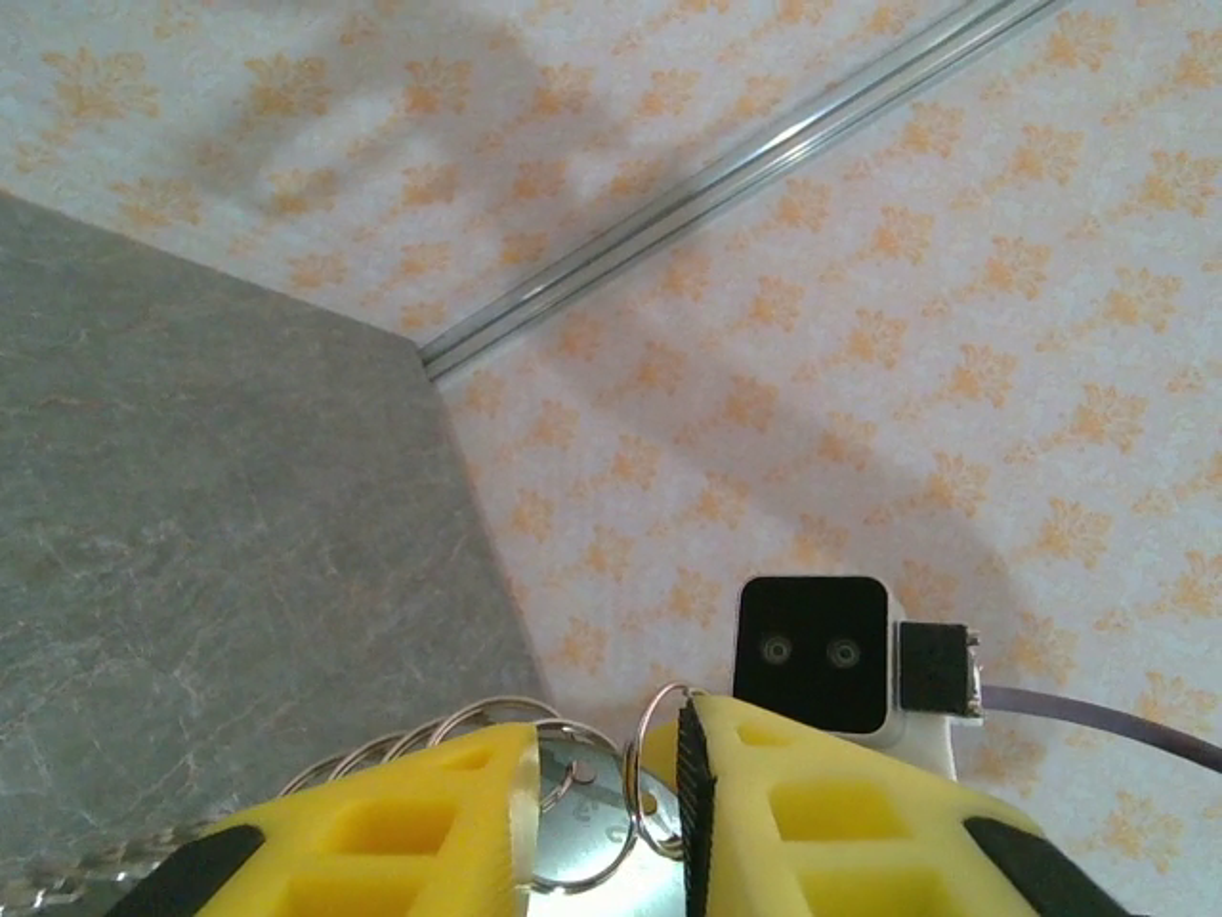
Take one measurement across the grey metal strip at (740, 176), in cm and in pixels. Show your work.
Actual size ≈ 4.2 cm
Edges: (727, 155), (751, 194)
Apparent size = sqrt((751 - 727)^2 + (194 - 155)^2) = 46 px
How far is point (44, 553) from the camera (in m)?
0.36
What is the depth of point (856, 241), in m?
0.67
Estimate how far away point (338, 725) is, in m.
0.47
